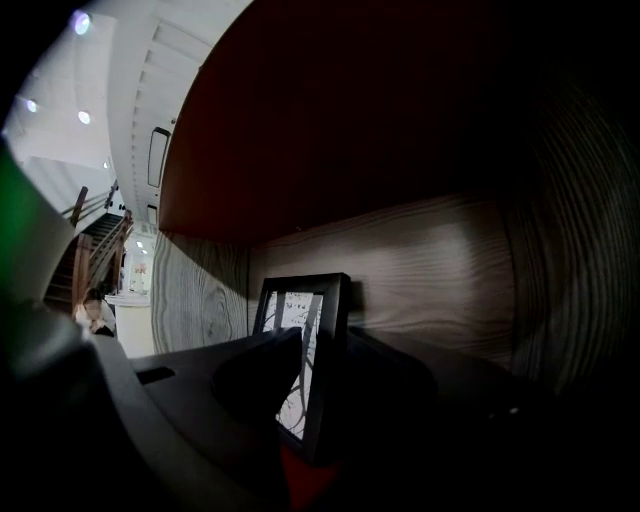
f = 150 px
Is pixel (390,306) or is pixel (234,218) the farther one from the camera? Pixel (234,218) is more distant.
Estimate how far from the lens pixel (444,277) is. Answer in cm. Approximately 8.1 centimetres.
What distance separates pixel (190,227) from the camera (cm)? 13.6 centimetres or so.
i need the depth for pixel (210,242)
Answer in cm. Pixel (210,242) sits about 18.0 centimetres away.
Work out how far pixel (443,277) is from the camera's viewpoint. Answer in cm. The depth is 8.2 centimetres.
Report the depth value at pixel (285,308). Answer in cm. Pixel (285,308) sits about 12.9 centimetres away.
